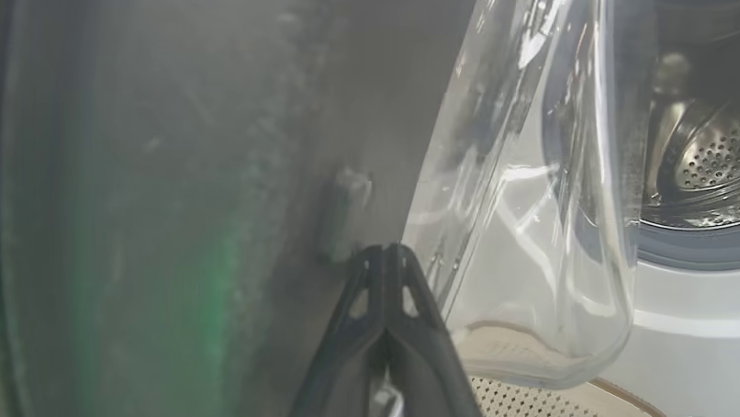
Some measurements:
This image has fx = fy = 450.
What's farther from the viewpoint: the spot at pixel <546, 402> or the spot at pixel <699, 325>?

The spot at pixel <546, 402>

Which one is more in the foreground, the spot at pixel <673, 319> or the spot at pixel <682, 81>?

The spot at pixel <673, 319>

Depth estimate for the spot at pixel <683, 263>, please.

48 centimeters

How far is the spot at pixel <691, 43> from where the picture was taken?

59 centimeters

